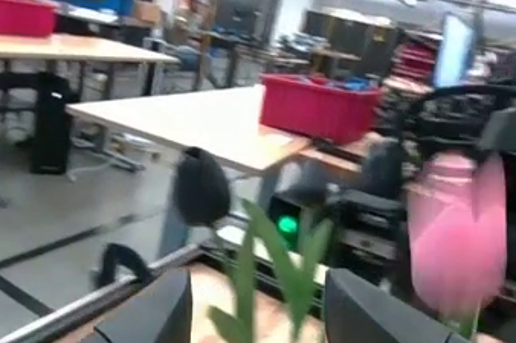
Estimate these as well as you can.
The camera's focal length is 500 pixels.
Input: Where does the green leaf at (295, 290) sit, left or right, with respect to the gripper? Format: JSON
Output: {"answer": "right"}
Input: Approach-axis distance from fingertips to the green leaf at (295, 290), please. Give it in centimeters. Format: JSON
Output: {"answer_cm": 23.5}
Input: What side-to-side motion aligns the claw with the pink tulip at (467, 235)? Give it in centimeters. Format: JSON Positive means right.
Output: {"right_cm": 11.6}
